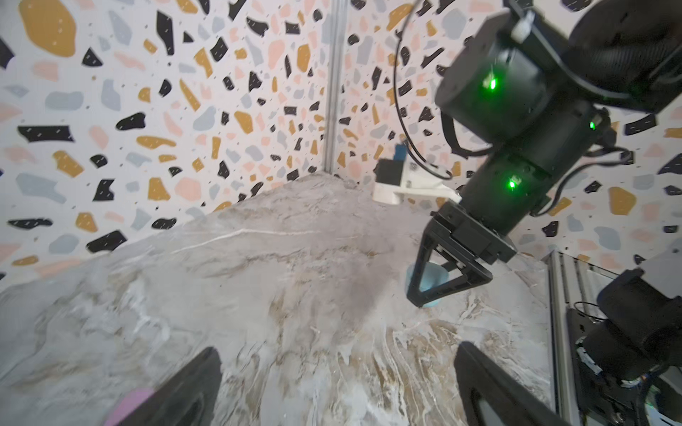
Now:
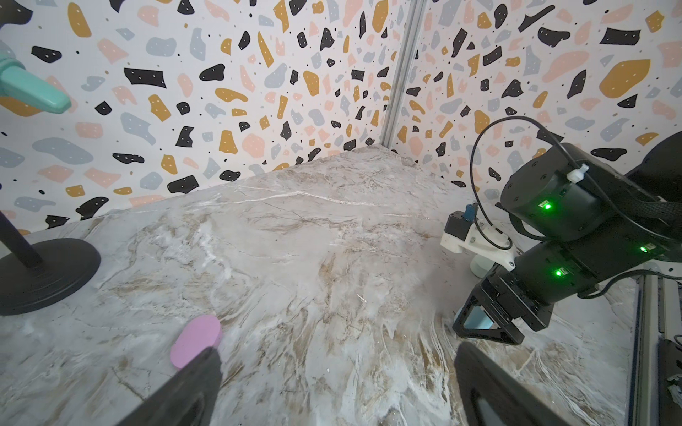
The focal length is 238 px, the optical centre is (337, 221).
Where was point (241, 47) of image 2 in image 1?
[162, 94]
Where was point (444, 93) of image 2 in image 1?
[372, 121]
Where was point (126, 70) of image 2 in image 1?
[20, 129]
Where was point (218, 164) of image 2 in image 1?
[148, 213]
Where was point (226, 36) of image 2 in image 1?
[143, 85]
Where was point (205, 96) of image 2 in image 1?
[125, 146]
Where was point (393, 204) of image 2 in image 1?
[338, 228]
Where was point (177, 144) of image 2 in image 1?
[95, 199]
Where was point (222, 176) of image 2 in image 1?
[154, 225]
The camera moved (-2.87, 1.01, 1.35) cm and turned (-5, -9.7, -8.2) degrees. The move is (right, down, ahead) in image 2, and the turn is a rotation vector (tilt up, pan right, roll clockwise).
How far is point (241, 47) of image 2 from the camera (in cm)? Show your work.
Match in image 1: (162, 94)
Lens distortion: small, but non-square pixels can throw off triangulation
Depth by eye: about 45.9 cm
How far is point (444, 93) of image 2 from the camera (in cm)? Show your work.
Match in image 1: (372, 121)
Lens distortion: small, but non-square pixels can throw off triangulation
Depth by eye: about 69.9 cm
